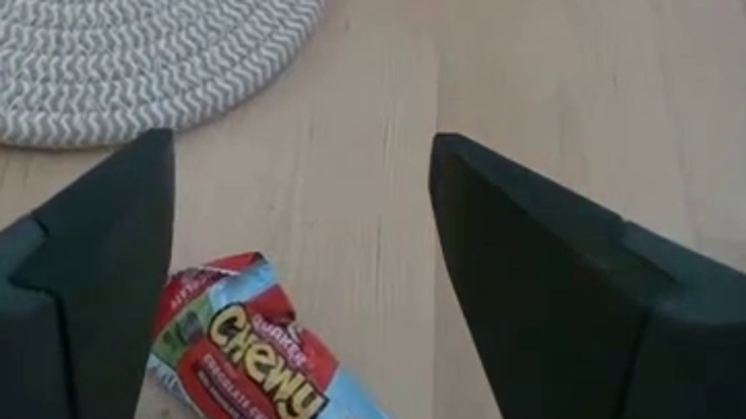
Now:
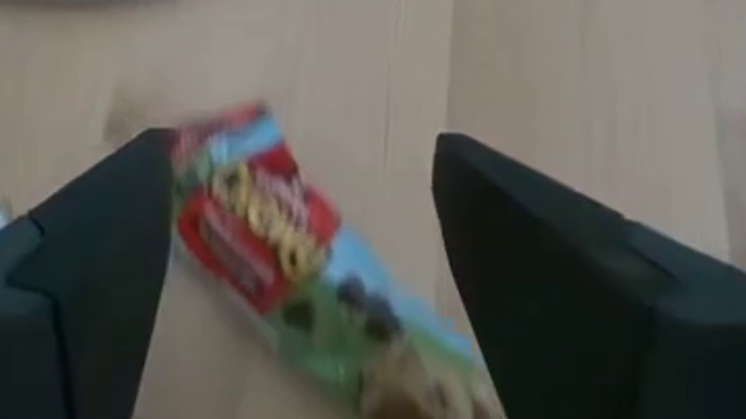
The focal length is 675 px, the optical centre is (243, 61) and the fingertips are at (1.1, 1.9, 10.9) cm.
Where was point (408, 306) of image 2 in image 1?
out of view
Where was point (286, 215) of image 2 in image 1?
[282, 361]
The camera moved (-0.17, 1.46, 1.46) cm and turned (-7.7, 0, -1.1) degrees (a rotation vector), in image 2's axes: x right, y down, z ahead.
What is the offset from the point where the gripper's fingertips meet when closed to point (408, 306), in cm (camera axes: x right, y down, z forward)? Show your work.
Same point in image 1: out of view, so can't triangulate
Depth by eye ≈ 15.5 cm
Right of the camera = (x - centre x) × depth / focal length = (408 - 243) × 15.5 / 675 = 3.8 cm
Down from the camera = (y - centre y) × depth / focal length = (306 - 61) × 15.5 / 675 = 5.6 cm
Offset = (right, down, depth) - fingertips = (3.8, 5.6, 15.5) - (1.1, 1.9, 10.9) = (2.7, 3.7, 4.6) cm
Is that point where the fingertips would close? no
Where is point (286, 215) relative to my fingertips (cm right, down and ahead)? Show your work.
Same point in image 1: (282, 361)
Lens distortion: small
With the camera's turn undone = (282, 361) rotated by (7.7, 0, 1.1) degrees = (275, 259)
Parallax in y = 259 - 215 = 44 px
Pixels from centre = 259 - 61 = 198 px
Depth = (focal length × move down - pixels from centre × move ahead) / parallax = (675 × 1.46 - 198 × 1.46) / 44 = (985.5 - 289.08) / 44 = 696.42 / 44 = 15.8 cm
Right of the camera = (x - centre x) × depth / focal length = (286 - 243) × 15.8 / 675 = 1.0 cm
Down from the camera = (y - centre y) × depth / focal length = (215 - 61) × 15.8 / 675 = 3.6 cm
Offset = (right, down, depth) - fingertips = (1.0, 3.6, 15.8) - (1.1, 1.9, 10.9) = (-0.1, 1.7, 4.9) cm
Is that point where the fingertips would close? no
